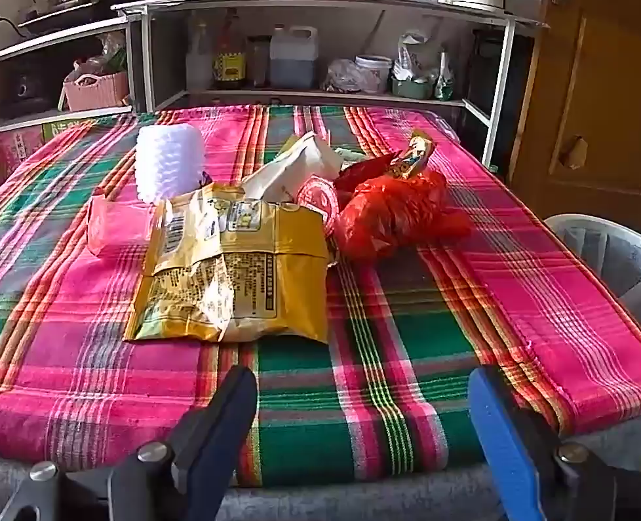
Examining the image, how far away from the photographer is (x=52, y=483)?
0.196ft

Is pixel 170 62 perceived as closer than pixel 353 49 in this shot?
Yes

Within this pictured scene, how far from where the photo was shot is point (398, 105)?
1.305 meters

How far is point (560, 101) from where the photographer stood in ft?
3.391

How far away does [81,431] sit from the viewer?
144 millimetres

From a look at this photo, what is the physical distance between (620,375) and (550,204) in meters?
1.268

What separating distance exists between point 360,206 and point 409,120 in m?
0.386

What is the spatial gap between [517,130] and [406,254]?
1102mm

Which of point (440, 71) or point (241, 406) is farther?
point (440, 71)

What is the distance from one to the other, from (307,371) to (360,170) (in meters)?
0.188

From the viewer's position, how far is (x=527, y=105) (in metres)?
1.054

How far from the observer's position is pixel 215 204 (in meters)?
0.238

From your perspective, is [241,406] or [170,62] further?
[170,62]

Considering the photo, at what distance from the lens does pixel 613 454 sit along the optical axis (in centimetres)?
15.6

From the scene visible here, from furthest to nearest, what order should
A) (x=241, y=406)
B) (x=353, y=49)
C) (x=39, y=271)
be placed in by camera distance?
(x=353, y=49), (x=39, y=271), (x=241, y=406)

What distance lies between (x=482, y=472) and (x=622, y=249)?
1.446ft

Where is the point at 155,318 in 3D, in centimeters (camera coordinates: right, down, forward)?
(-9.3, 3.2, 21.1)

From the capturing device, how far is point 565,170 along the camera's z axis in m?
1.169

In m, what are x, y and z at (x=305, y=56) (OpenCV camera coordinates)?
(-0.060, -0.669, 1.203)

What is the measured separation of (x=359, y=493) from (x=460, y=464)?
4.5 centimetres

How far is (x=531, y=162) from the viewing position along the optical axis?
3.816ft

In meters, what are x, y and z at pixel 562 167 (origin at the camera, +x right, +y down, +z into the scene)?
(0.812, -0.322, 1.163)

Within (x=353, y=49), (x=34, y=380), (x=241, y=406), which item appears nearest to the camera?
(x=241, y=406)
